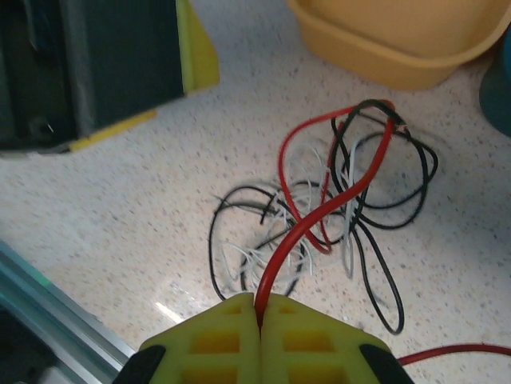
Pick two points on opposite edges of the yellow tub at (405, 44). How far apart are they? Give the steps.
Real size ≈ 13.7 cm
Opposite edges: (306, 45), (491, 45)
Size in pixels = 491 - 306 = 185 px
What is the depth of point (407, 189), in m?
0.259
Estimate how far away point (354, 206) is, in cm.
26.1
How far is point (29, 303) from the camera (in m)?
0.302
